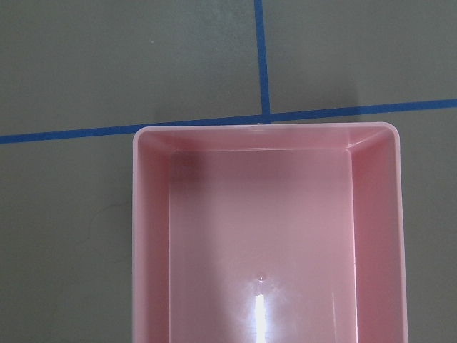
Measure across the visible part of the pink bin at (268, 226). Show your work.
True size ≈ 24.5 cm
Opposite edges: (133, 232), (402, 232)
Apparent size = 402 - 133 = 269 px
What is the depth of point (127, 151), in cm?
41.6
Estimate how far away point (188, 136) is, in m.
0.339
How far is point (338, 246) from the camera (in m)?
0.395
